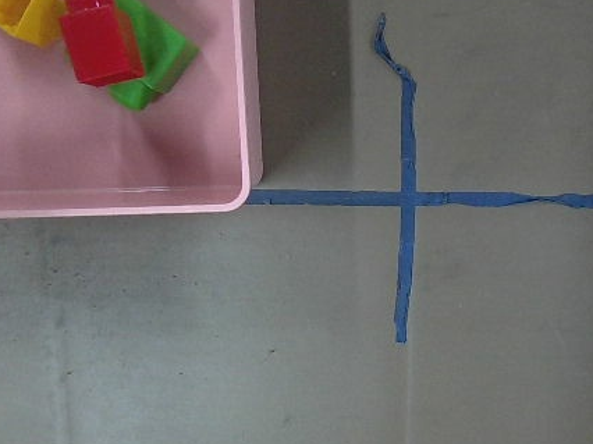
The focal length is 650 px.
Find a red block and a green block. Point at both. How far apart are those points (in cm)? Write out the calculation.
Red block: at (93, 29), depth ≈ 36.8 cm
Green block: at (156, 53), depth ≈ 39.8 cm
Gap in the image plane ≈ 2.6 cm
Depth gap = 39.8 - 36.8 = 3.0 cm
Total distance = √(gap in the image plane² + depth gap²) = √(2.6² + 3.0²) = 4.0 cm
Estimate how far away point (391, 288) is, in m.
0.456
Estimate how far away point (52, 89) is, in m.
0.433
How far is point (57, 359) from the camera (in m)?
0.465
